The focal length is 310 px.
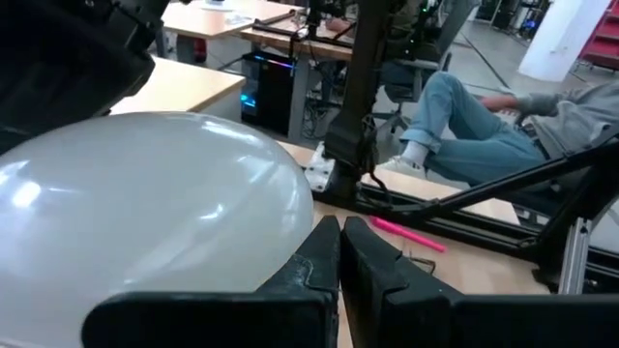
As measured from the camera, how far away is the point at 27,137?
0.349 ft

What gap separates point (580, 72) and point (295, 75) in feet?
15.404

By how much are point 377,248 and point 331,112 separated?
2.847 meters

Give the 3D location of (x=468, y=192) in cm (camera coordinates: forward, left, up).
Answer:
(51.1, -25.7, -2.6)

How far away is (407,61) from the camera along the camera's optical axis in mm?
2084

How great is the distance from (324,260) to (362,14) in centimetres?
39.5

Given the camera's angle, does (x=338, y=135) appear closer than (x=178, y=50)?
Yes

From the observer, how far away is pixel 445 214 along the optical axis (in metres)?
0.573

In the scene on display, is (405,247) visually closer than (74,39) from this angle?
No

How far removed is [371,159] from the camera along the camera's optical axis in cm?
52.6

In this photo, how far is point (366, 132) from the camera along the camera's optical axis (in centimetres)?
49.4

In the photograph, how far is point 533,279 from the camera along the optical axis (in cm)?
50.5

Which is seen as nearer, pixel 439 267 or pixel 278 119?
pixel 439 267

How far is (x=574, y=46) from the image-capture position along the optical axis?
394.8cm

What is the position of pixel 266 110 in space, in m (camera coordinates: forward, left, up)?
(2.300, 0.331, 0.484)

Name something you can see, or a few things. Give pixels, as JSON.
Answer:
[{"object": "globe", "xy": [145, 213]}]

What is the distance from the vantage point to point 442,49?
79.97 inches

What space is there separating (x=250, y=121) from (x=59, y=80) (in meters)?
2.344
